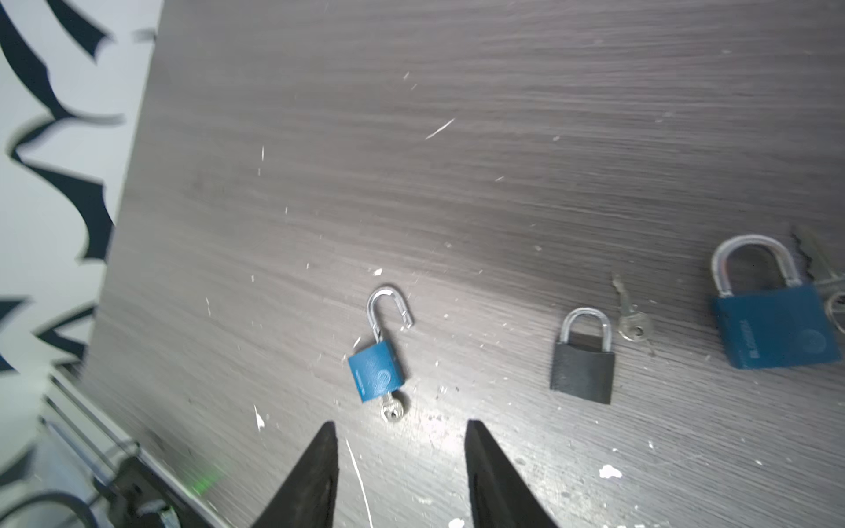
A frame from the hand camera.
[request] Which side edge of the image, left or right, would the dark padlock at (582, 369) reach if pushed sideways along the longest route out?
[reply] left
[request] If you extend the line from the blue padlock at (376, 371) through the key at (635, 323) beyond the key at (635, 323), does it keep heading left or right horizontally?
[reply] right
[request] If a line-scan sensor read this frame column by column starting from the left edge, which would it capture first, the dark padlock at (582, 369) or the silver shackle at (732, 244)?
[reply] the dark padlock
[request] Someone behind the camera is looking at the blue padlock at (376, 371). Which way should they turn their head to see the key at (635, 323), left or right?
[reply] right
